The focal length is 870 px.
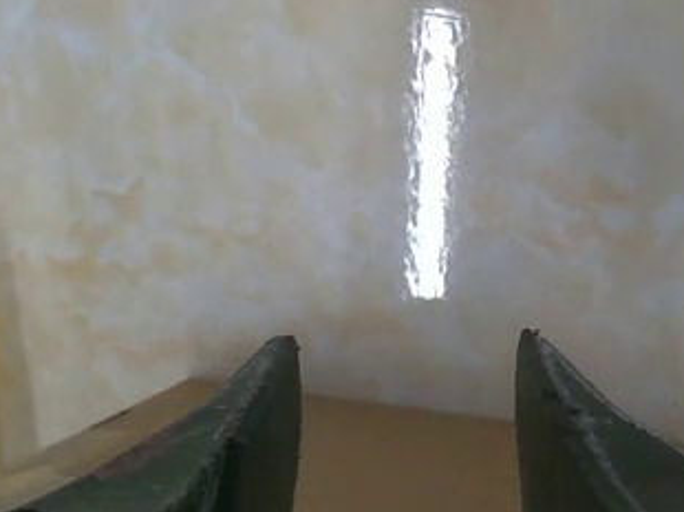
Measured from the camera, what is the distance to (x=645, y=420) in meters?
0.22

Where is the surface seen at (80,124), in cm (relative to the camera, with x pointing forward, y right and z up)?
(31.8, -9.2, 4.7)

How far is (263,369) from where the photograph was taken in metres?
0.12

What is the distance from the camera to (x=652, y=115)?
198 millimetres

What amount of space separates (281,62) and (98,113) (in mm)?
85

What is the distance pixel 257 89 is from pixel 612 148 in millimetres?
112

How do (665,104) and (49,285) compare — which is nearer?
(665,104)

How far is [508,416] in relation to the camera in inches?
9.68

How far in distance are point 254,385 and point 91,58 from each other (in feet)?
0.72

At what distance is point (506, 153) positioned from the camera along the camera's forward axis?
223 mm

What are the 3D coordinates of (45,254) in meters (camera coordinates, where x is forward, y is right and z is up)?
(0.352, -0.115, 0.001)

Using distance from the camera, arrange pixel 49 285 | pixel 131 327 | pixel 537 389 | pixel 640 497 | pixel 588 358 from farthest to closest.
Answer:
pixel 49 285
pixel 131 327
pixel 588 358
pixel 537 389
pixel 640 497

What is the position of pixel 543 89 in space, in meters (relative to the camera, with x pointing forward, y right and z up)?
(0.213, 0.051, 0.042)

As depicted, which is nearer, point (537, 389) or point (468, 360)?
point (537, 389)

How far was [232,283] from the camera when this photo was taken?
0.30 m

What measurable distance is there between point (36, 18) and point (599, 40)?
0.21 m

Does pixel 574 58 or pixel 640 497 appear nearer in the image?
pixel 640 497

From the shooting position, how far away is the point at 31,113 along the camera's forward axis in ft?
1.09

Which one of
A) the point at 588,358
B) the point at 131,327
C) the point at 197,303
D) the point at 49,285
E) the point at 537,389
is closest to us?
the point at 537,389

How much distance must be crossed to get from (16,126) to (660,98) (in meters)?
0.24

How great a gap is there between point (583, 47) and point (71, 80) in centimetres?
18.9

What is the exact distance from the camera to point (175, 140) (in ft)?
0.96

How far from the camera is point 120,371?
344 mm
